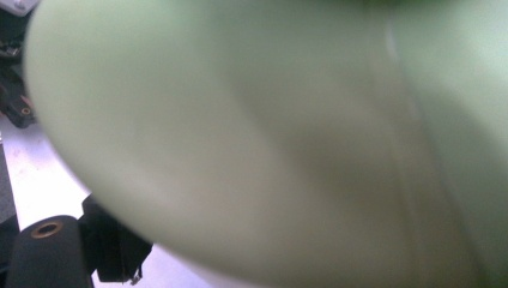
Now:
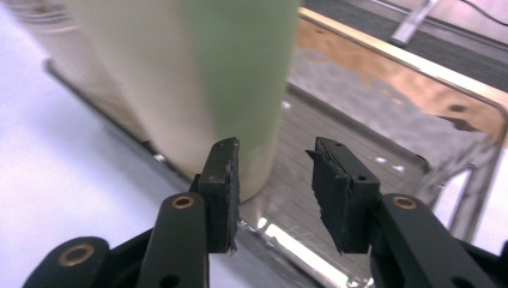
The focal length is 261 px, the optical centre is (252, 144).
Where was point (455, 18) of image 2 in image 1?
out of view
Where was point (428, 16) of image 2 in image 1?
out of view
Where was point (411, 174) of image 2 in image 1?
out of view
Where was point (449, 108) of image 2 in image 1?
out of view
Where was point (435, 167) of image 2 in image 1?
out of view
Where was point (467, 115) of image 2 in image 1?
out of view
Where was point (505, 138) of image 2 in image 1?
out of view
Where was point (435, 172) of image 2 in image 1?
out of view
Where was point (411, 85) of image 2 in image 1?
out of view
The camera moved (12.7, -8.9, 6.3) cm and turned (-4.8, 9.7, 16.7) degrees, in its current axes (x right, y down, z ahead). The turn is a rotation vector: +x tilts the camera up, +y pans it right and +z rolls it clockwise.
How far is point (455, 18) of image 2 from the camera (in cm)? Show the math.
Same point in image 1: out of view, so can't triangulate
Estimated depth ≈ 128.4 cm
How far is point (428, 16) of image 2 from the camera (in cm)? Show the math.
Same point in image 1: out of view, so can't triangulate
Estimated depth ≈ 128.9 cm
